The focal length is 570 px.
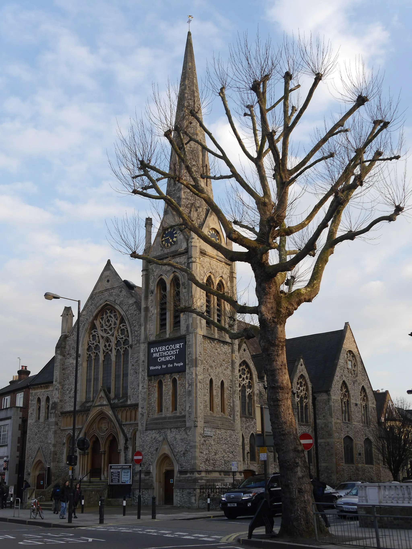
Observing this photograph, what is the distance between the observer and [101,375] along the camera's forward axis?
33.9 meters

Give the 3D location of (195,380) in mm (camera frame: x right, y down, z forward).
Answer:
(-517, 5299, 28234)

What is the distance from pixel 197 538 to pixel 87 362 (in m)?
22.3

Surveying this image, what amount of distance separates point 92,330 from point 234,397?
10.4m

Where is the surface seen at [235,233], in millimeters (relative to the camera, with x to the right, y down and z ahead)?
(746, -1051, 14430)

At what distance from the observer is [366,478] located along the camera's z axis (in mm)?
40844

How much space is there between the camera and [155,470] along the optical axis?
28.5 m

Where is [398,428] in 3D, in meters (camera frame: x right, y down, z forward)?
(13.83, 11.09, 40.69)

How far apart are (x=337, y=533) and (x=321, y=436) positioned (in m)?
28.3

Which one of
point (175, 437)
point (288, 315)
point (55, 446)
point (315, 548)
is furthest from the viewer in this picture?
point (55, 446)

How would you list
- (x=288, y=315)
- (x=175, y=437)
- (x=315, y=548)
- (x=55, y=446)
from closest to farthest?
1. (x=315, y=548)
2. (x=288, y=315)
3. (x=175, y=437)
4. (x=55, y=446)

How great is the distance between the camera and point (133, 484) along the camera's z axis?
2934 cm

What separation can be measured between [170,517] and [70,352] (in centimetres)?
1758

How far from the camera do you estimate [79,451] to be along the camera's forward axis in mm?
33062

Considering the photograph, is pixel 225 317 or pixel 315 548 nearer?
pixel 315 548

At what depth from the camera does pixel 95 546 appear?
12.1 m

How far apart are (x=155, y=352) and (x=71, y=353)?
845 cm

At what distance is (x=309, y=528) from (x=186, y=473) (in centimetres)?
1597

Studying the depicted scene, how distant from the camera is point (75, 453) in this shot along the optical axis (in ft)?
106

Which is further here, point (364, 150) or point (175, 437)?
point (175, 437)

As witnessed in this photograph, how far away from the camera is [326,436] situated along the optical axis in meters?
38.6

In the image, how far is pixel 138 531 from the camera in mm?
15852

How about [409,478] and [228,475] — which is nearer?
[228,475]
